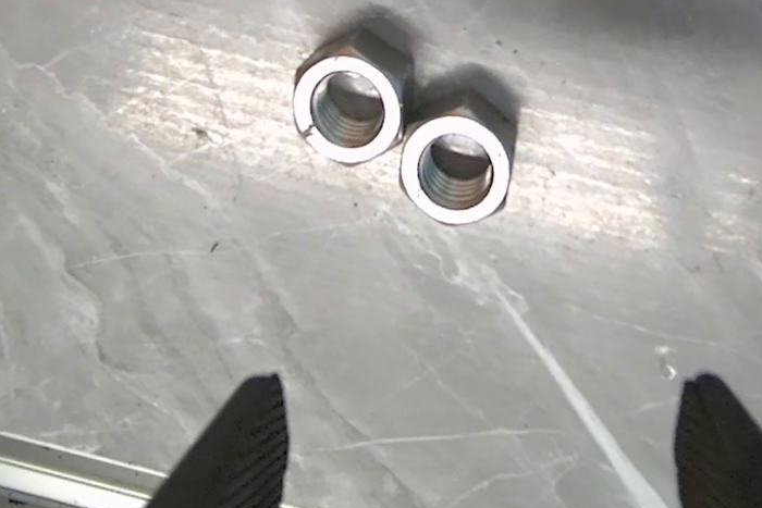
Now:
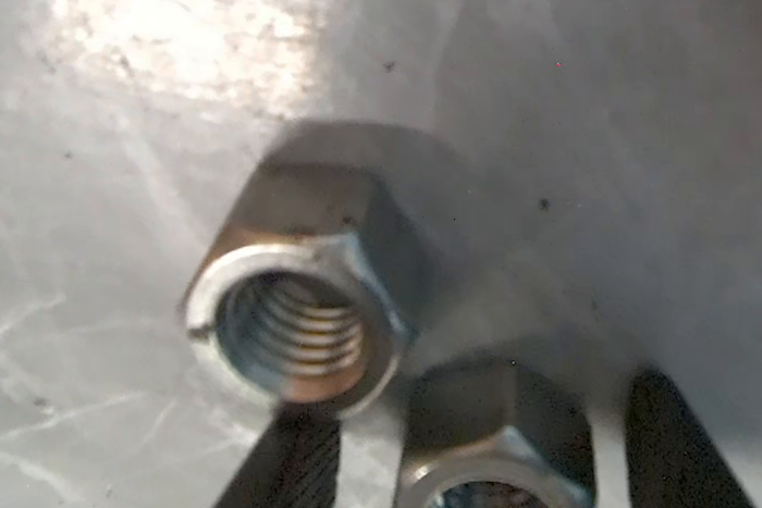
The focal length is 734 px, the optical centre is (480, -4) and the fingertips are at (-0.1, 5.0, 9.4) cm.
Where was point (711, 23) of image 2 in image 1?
out of view
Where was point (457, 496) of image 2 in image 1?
[435, 148]
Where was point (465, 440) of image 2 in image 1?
[440, 114]
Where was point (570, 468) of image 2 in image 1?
[499, 135]
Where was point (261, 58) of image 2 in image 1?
out of view
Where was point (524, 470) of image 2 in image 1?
[470, 124]
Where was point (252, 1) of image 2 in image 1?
out of view
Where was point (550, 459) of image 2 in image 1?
[487, 126]
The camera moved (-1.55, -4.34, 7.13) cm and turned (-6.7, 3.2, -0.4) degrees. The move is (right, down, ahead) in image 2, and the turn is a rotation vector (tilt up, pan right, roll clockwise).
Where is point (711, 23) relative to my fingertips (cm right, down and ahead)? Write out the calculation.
Match in image 1: out of view, so can't triangulate
Estimated depth: about 7.7 cm
Right of the camera = (x - centre x) * depth / focal length = (711 - 480) * 7.7 / 734 = 2.4 cm
Down from the camera = (y - centre y) * depth / focal length = (23 - (-4)) * 7.7 / 734 = 0.3 cm
Offset = (right, down, depth) - fingertips = (2.4, 0.3, 7.7) - (-0.1, 5.0, 9.4) = (2.5, -4.7, -1.7) cm
Between the fingers? no
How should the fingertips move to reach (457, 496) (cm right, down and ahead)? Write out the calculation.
Match in image 1: (435, 148)
Lens distortion: small
With the camera's turn undone = (435, 148) rotated by (6.7, -3.2, 0.4) degrees = (394, 60)
Disparity in y = 60 - 496 = -436 px
Pixels from centre = 60 - (-4) = 64 px
Depth = (focal length * move down - pixels from centre * move ahead) / disparity = (734 * (-4.34) - 64 * 7.13) / (-436) = (-3185.56 - 456.32) / (-436) = -3641.88 / (-436) = 8.4 cm
Right of the camera: about -0.3 cm
Down from the camera: about 5.4 cm
Offset = (right, down, depth) - fingertips = (-0.3, 5.4, 8.4) - (-0.1, 5.0, 9.4) = (-0.2, 0.4, -1.0) cm
Between the fingers? yes
